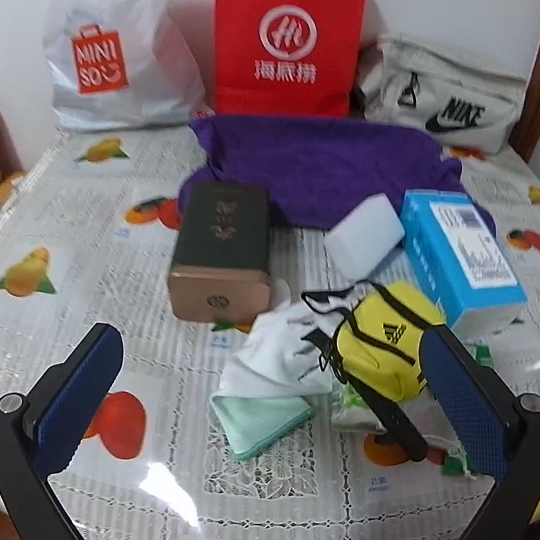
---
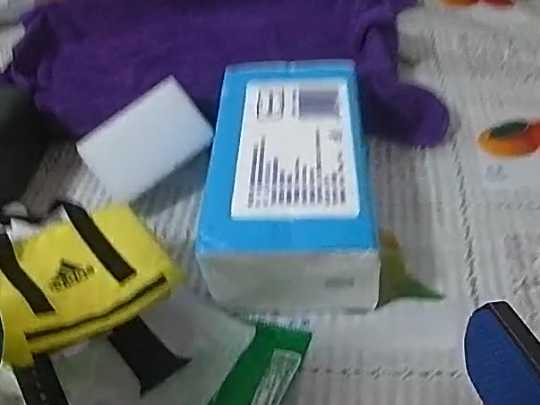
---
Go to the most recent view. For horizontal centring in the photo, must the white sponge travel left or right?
Right.
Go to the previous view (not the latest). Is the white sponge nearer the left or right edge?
Right.
